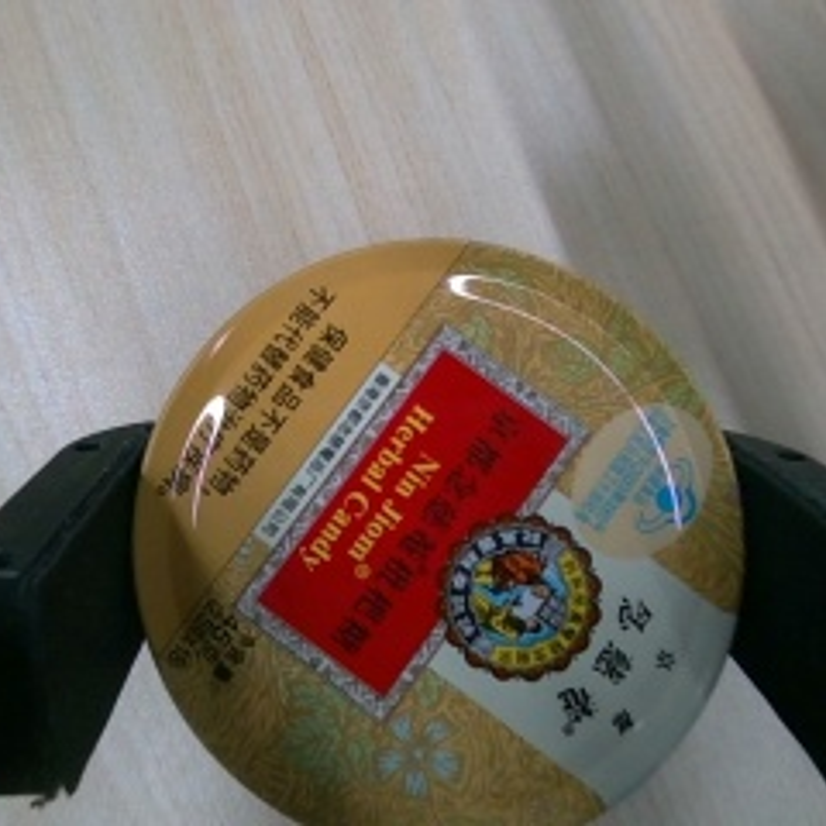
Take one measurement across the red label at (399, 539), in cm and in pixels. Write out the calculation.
True span ≈ 3.1 cm
Edge pixels: (321, 648), (505, 394)
Span in pixels = √((505 − 321)² + (648 − 394)²) = 314 px
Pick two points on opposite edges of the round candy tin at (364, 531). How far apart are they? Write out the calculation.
True span ≈ 5.9 cm
Edge pixels: (139, 531), (738, 531)
Span in pixels = 738 − 139 = 599 px
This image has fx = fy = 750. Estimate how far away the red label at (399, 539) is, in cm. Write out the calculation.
Depth = focal length × true span ÷ span in pixels = 750 × 3.1 ÷ 314 = 7.4 cm
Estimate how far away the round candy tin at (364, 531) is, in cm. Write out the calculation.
Depth = focal length × true span ÷ span in pixels = 750 × 5.9 ÷ 599 = 7.4 cm
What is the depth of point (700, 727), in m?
0.117
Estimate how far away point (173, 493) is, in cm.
7.4
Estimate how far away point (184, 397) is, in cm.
7.6
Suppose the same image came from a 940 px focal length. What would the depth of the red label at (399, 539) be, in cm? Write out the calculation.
Depth = focal length × true span ÷ span in pixels = 940 × 3.1 ÷ 314 = 9.3 cm
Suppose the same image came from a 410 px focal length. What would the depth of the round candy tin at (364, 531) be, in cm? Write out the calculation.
Depth = focal length × true span ÷ span in pixels = 410 × 5.9 ÷ 599 = 4.0 cm
